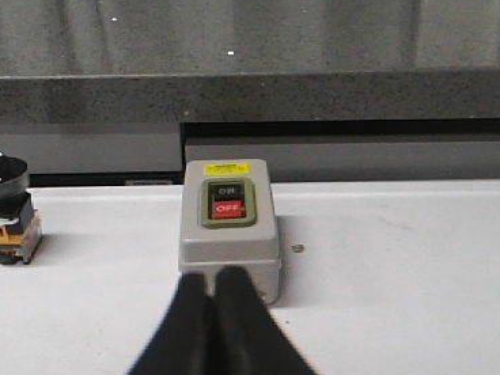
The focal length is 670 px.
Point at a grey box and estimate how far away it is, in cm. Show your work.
Location: (231, 233)
Edge pixels: (180, 232), (279, 232)
Apparent size = 279 - 180 = 99 px
Real size ~ 5.7 cm
Depth = focal length * real size / apparent size = 670 * 5.7 / 99 = 38.6 cm
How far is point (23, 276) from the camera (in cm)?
43.4
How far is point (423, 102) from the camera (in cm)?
49.0
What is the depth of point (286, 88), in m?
0.490
